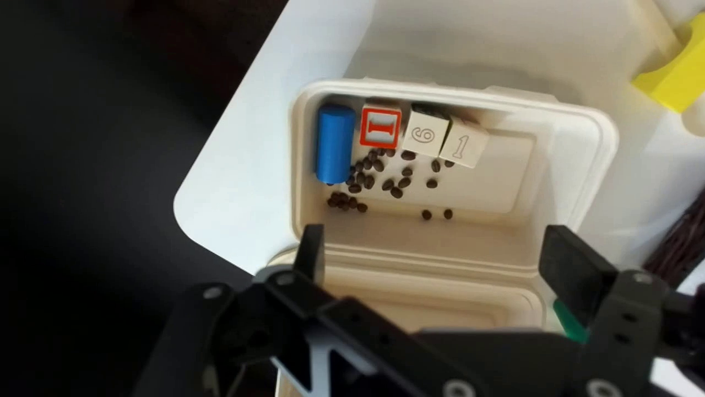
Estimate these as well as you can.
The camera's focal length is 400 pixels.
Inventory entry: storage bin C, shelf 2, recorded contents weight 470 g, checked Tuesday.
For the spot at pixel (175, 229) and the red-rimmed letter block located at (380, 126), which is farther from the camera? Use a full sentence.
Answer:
When the spot at pixel (175, 229) and the red-rimmed letter block located at (380, 126) are compared by camera distance, the farther is the spot at pixel (175, 229).
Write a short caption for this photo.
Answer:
A black gripper hovers over an open container of blocks and small dark pieces.
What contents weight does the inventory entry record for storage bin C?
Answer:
The recorded contents weight is 470 g.
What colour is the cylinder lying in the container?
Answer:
Blue
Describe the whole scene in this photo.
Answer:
An open, pale container sits on a white surface, holding a blue cylinder, three blocks and a scattering of small dark bean-like pieces. Black gripper parts reach in from the bottom of the view, and a yellow object is partly visible at the upper right. The area to the left of the white surface is very dark.
